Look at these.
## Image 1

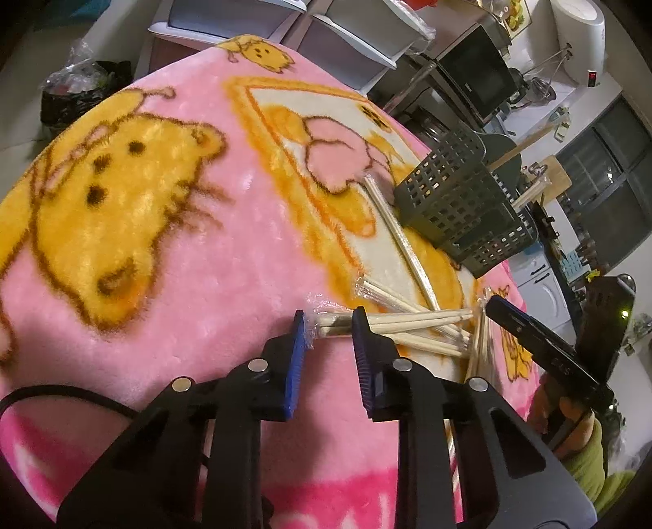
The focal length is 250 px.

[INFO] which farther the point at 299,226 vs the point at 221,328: the point at 299,226
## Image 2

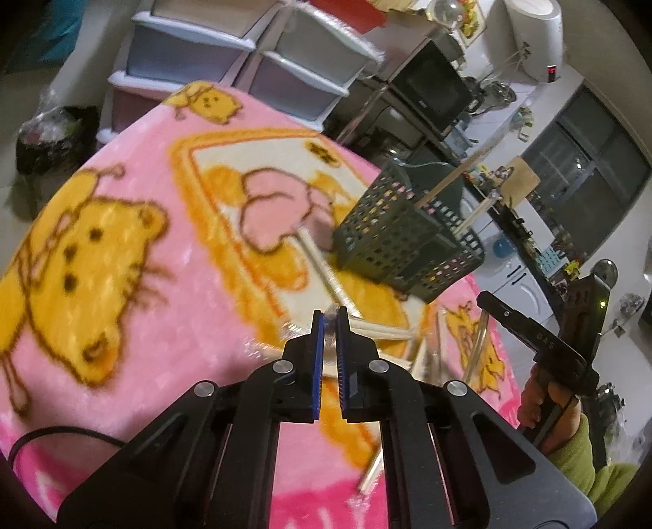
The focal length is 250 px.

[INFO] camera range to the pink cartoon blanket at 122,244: 14.5 cm
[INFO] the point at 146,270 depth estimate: 14.9 cm
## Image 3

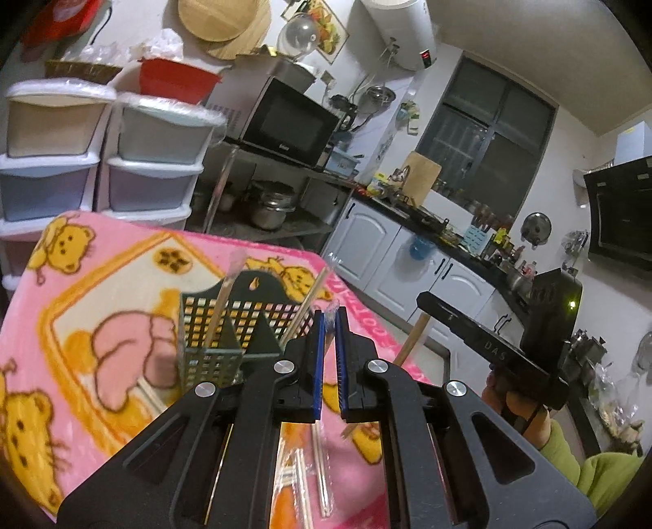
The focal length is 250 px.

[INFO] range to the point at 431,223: 157.3 cm
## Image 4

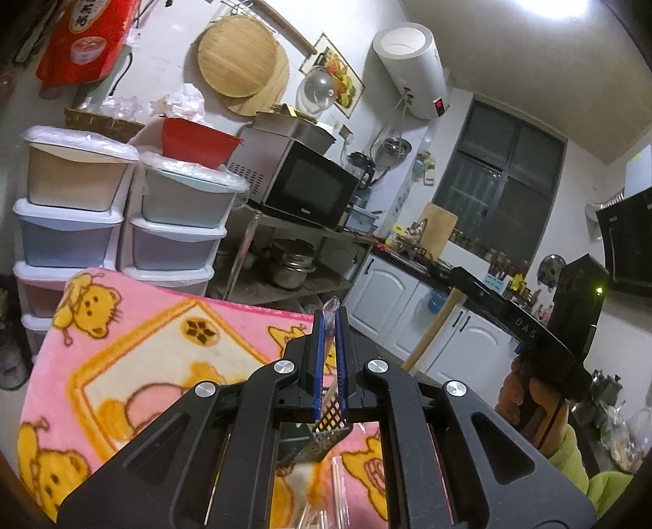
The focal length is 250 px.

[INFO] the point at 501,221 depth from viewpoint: 191.3 cm
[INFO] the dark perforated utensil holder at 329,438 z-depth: 28.0 cm
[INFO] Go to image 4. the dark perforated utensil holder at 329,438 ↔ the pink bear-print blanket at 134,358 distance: 34.4 cm
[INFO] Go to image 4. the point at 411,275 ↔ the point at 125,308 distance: 163.8 cm
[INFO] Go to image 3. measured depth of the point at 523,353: 14.1 cm
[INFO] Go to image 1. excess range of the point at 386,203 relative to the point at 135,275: 14.7 cm
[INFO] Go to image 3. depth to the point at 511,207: 179.7 cm
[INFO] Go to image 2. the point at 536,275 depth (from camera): 124.6 cm
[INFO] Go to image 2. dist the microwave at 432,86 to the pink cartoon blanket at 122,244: 104.1 cm
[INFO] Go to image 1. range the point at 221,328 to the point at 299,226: 8.5 cm
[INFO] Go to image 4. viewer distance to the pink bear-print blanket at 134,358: 31.6 cm
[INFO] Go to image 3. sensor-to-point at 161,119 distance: 45.9 cm
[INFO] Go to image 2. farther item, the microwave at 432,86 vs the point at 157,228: the microwave at 432,86
